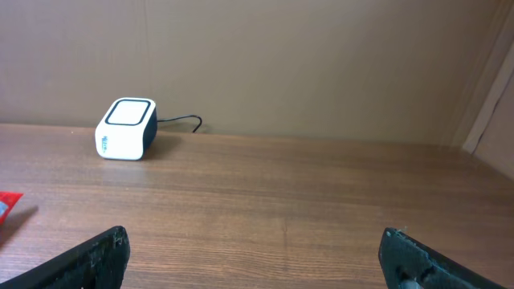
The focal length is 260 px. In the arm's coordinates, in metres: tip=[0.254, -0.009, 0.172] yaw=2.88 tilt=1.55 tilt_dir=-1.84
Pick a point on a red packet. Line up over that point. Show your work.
Red packet: pixel (11, 200)
Where the gripper would land: below the image
Offset right in the image ≈ -0.307 m
Offset up in the image ≈ 0.199 m
Image right, in the arm's axes = (cos(yaw), sin(yaw)) = (cos(2.88), sin(2.88)) = (-0.966, 0.259)
Image up, in the arm's axes = (-sin(yaw), cos(yaw)) = (-0.259, -0.966)
Move = offset right · image right + offset up · image up = -0.307 · (-0.966, 0.259) + 0.199 · (-0.259, -0.966) = (0.245, -0.272) m
New position = tip + move = (0.254, -0.009) + (0.245, -0.272) = (0.499, -0.281) m
Length of the move = √(0.245² + (-0.272)²) = 0.366 m
Lined up already (within 0.02 m)? 0.366 ≥ 0.02, so no
